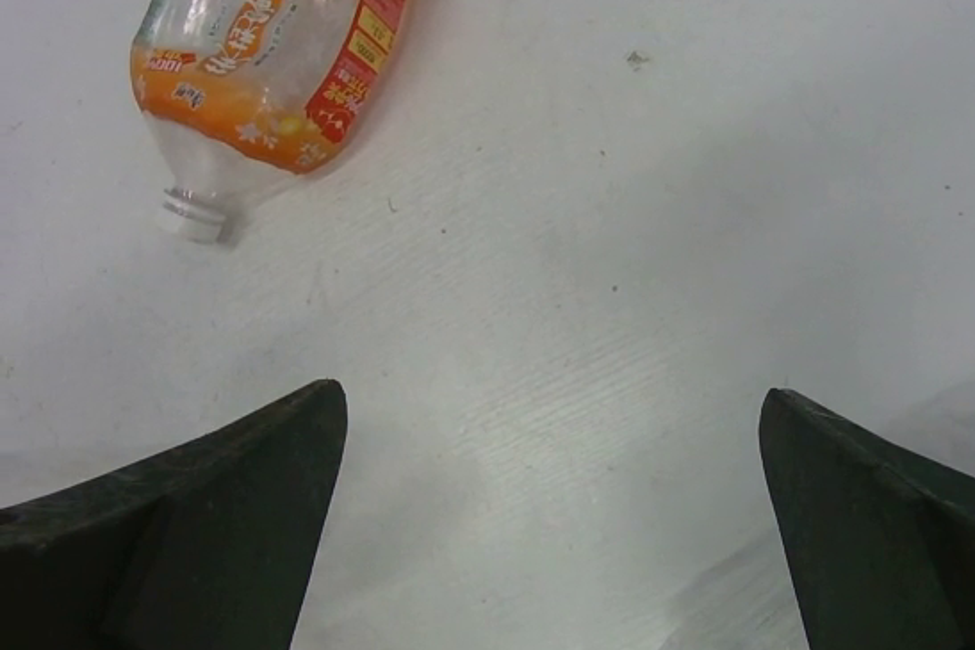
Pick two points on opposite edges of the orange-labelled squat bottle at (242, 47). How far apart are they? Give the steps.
True size ≈ 12.1 cm
Edge pixels: (148, 9), (367, 99)
Apparent size = √((367 − 148)² + (99 − 9)²) = 237 px
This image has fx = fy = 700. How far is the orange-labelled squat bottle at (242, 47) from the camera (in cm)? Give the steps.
Depth = focal length × true size ÷ apparent size = 700 × 12.1 ÷ 237 = 35.7 cm
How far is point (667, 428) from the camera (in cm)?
31.0
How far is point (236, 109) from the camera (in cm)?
32.4
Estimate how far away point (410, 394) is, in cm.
34.0
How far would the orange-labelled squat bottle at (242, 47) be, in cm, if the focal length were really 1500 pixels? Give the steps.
Depth = focal length × true size ÷ apparent size = 1500 × 12.1 ÷ 237 = 76.6 cm
